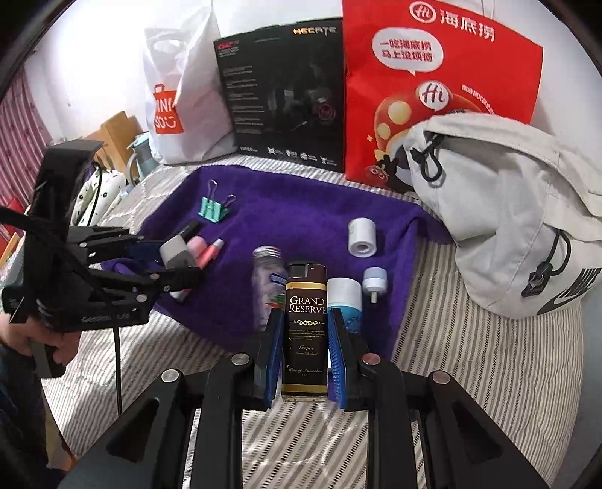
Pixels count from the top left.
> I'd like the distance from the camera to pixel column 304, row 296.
about 4.9 in
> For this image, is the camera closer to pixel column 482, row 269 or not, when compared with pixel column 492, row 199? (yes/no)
no
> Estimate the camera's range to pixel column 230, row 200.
about 12.4 in
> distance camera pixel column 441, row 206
about 6.9 in
